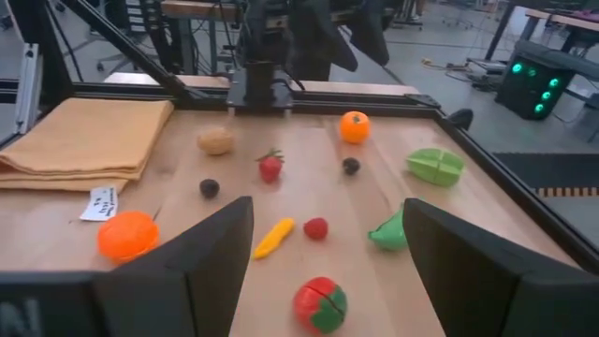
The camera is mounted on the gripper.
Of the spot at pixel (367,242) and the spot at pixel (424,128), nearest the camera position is the spot at pixel (367,242).
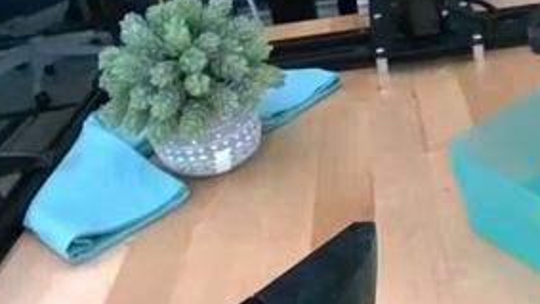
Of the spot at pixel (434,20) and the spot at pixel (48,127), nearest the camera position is the spot at pixel (434,20).
